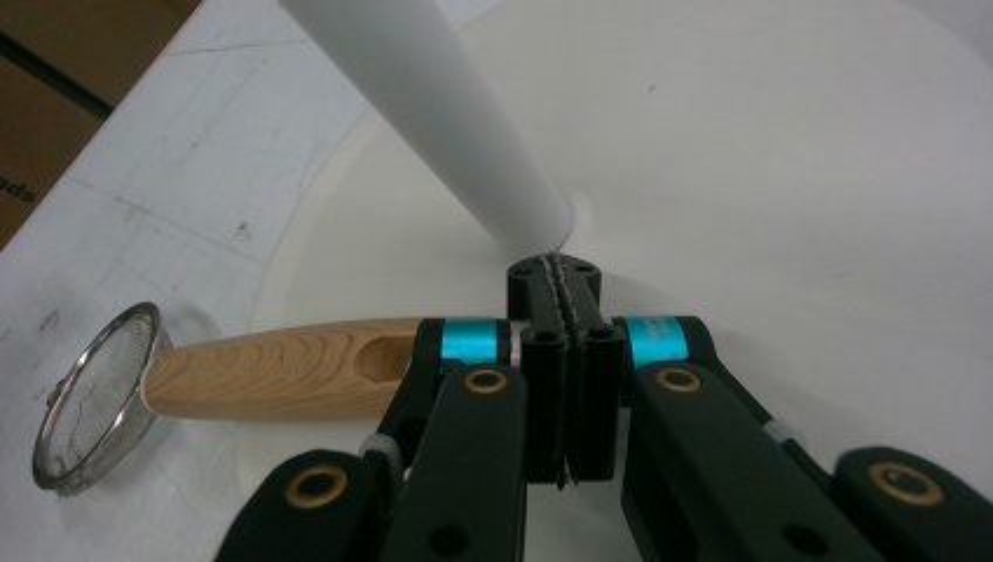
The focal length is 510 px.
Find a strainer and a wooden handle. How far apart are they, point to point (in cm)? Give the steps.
Strainer: at (97, 415), depth ~ 20.8 cm
Wooden handle: at (312, 373), depth ~ 10.8 cm
Gap across the image ~ 13.0 cm
Depth gap = 20.8 - 10.8 = 10.0 cm
Straight-line distance = sqrt(gap across the image**2 + depth gap**2) = sqrt(13.0**2 + 10.0**2) = 16.4 cm
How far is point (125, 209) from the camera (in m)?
0.304
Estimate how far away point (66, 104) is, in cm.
137.0
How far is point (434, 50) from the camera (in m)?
0.077
